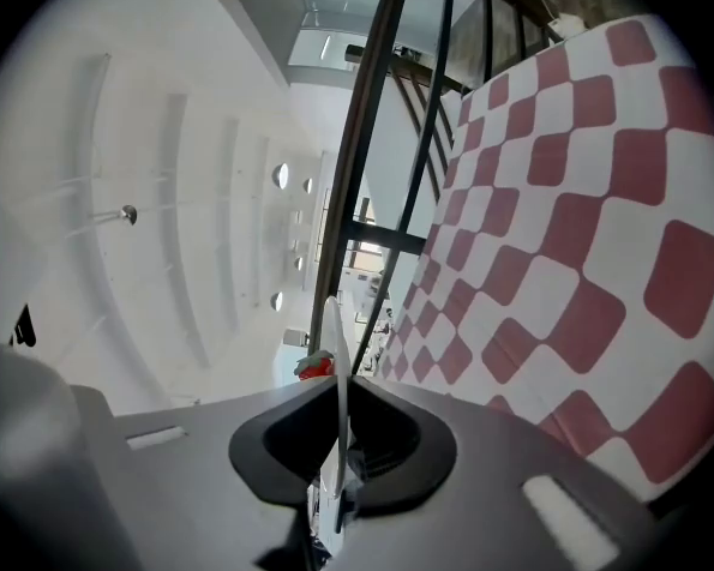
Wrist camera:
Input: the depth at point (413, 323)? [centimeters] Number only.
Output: 49.0
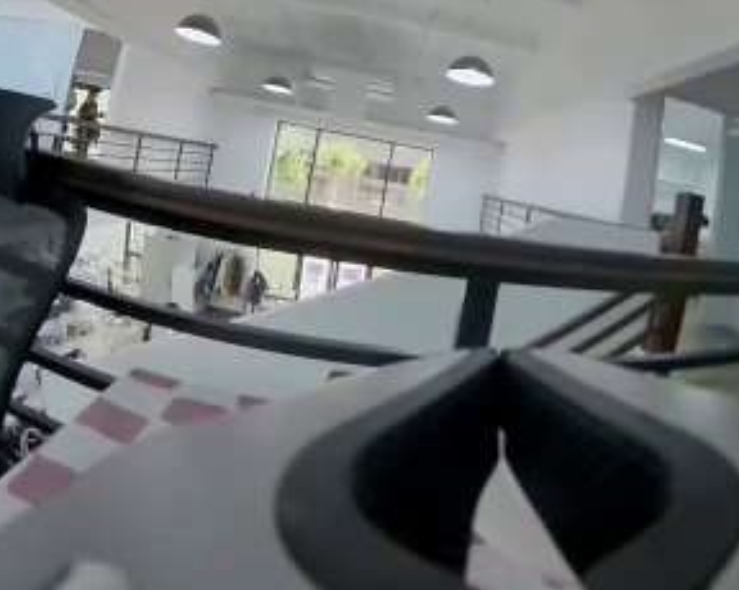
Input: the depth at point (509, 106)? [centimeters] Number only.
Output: 491.2
